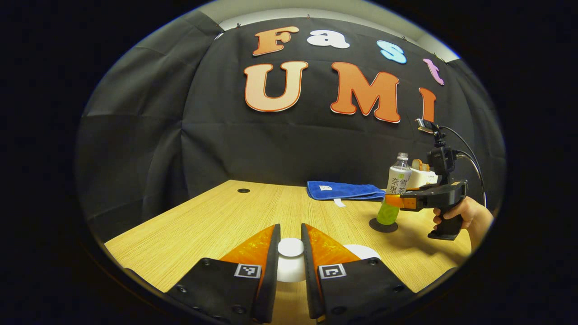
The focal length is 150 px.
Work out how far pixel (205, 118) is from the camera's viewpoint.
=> 61.4 centimetres
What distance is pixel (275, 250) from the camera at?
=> 9.4 centimetres
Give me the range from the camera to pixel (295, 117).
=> 63.1 centimetres
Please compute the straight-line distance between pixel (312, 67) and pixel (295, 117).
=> 31.8 centimetres
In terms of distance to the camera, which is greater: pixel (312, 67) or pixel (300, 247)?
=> Pixel (312, 67)
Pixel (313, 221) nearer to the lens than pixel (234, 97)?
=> Yes
